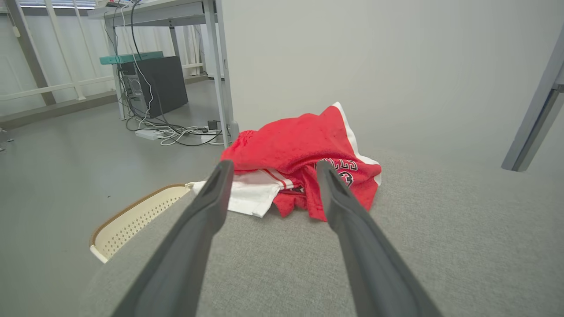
### depth from camera for pixel <273, 46>
[A] 1355 millimetres
[B] 763 millimetres
[B] 763 millimetres

### What's farther from the viewpoint: pixel <246, 47> or pixel <413, 148>?
[A] pixel <413, 148>
[B] pixel <246, 47>
[B] pixel <246, 47>

### Pixel <389, 181> to pixel <413, 148>, how far?
[A] 444 millimetres
[B] 1147 millimetres
[C] 276 millimetres
[D] 714 millimetres
[A] 444 millimetres

### I want to know how far pixel <389, 181> is from the camera.
[A] 628 millimetres
[B] 180 millimetres
[C] 336 millimetres
[D] 1176 millimetres
[C] 336 millimetres

### Which one is less deep in the scene, pixel <324, 235> or pixel <143, 306>?
[A] pixel <143, 306>
[B] pixel <324, 235>
[A] pixel <143, 306>

